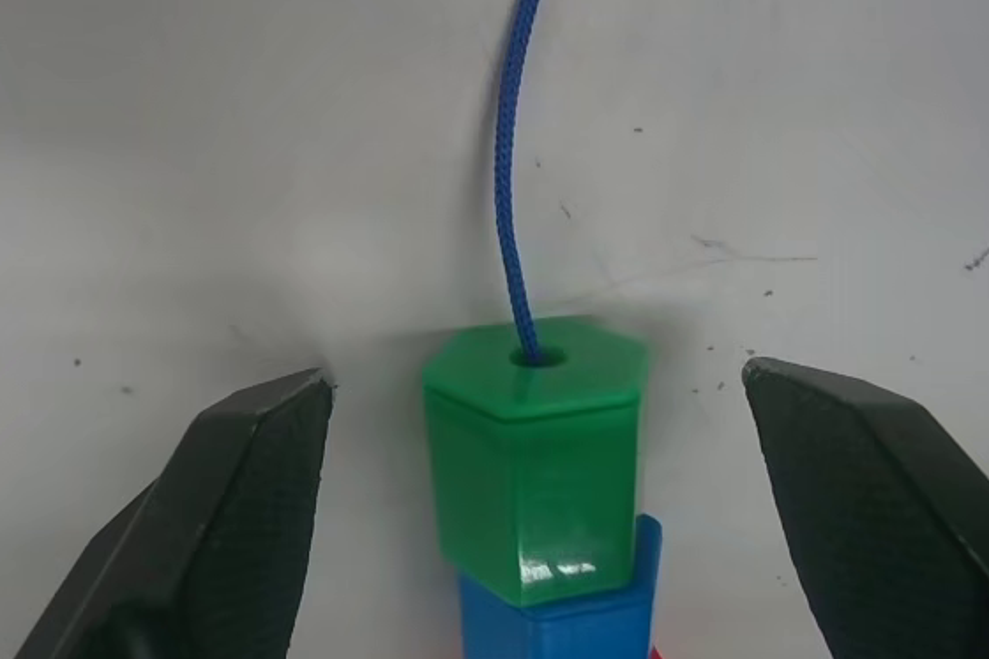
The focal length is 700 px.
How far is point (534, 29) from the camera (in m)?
0.093
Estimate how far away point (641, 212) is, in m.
0.106
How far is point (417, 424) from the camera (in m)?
0.108
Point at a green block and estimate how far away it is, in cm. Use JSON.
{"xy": [536, 444], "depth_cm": 8.6}
